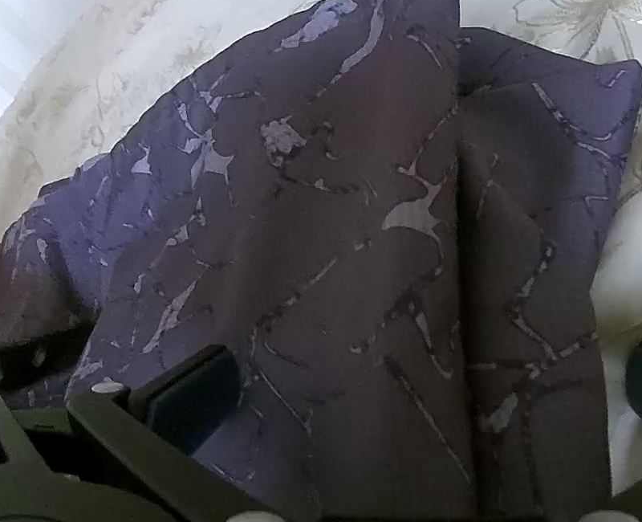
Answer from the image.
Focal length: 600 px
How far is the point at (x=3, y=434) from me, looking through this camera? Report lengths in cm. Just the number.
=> 7.6
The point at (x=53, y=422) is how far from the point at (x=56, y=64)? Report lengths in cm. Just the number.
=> 84.1
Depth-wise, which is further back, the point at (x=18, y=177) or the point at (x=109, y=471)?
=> point at (x=18, y=177)
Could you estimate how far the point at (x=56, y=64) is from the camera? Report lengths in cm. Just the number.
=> 78.7
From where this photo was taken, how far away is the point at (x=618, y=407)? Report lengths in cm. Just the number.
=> 11.3
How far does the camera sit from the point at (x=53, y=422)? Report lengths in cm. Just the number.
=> 8.7
